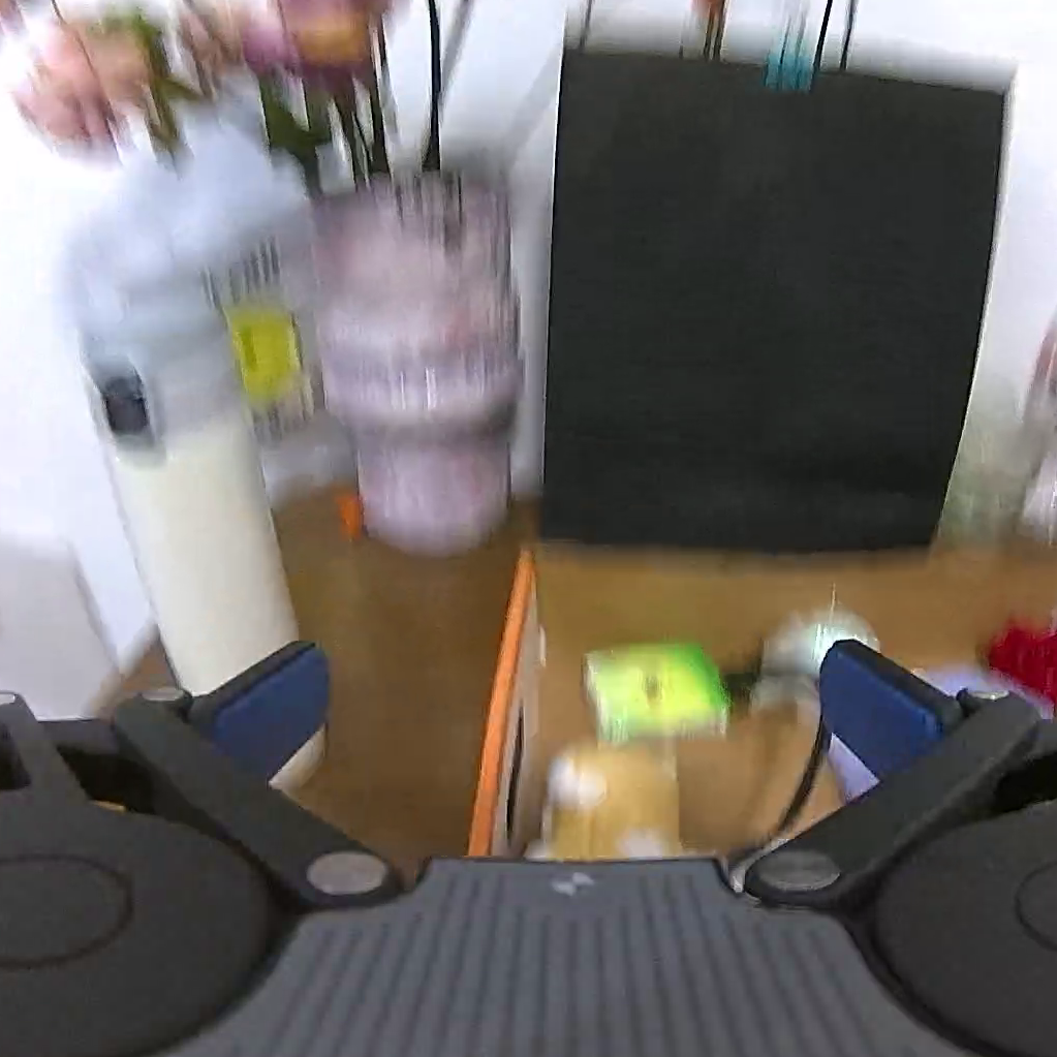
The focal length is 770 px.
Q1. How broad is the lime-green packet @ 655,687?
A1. 0.070 m

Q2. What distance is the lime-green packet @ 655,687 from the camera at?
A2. 0.377 m

